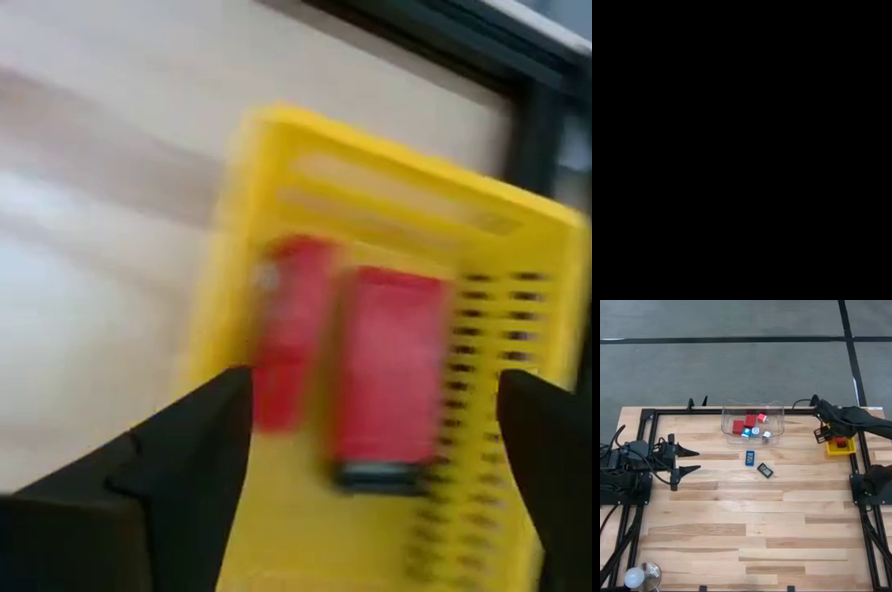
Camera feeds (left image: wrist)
Query: Must the end effector translate rightward to align with the yellow tray at [508, 296]? Return a boolean.
Result: True
Query: What's the distance from my viewpoint to the yellow tray at [508, 296]? Report lengths in millimeters.
Result: 193
